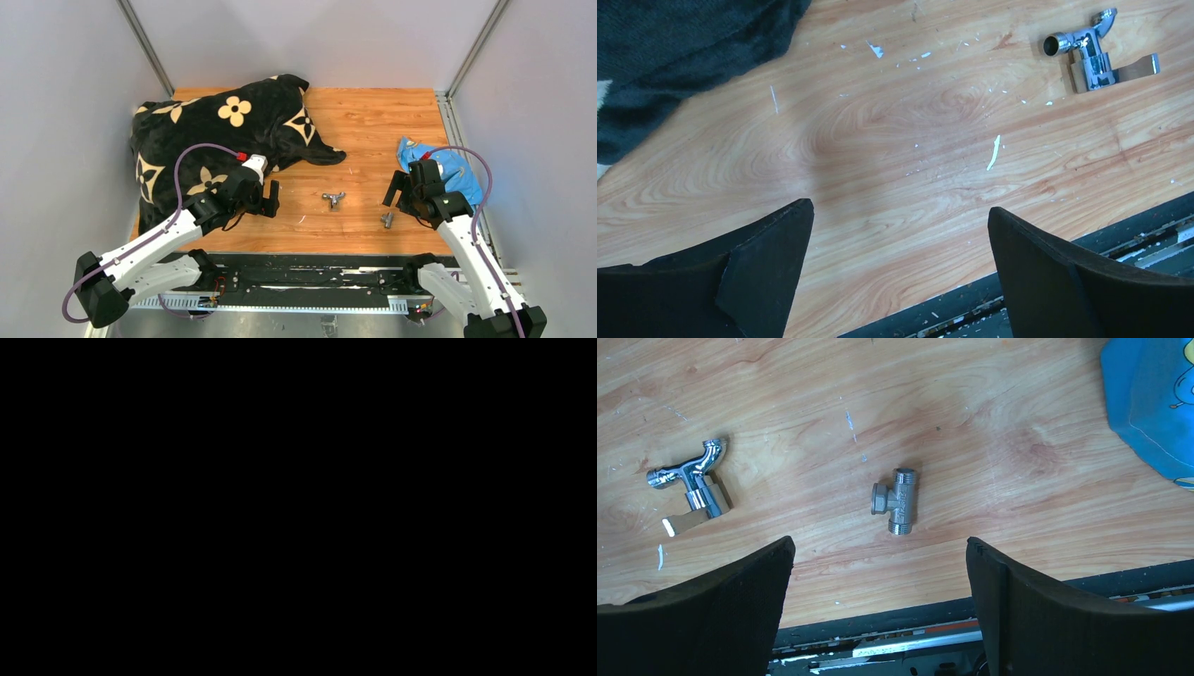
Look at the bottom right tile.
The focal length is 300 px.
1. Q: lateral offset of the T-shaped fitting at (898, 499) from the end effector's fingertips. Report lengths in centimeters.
1.0 cm right
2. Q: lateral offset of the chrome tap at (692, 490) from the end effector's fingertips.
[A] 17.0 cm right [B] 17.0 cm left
B
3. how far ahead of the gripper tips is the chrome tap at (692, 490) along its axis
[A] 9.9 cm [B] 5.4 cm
A
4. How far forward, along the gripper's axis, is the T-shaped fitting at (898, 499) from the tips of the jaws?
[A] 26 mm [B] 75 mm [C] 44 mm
B
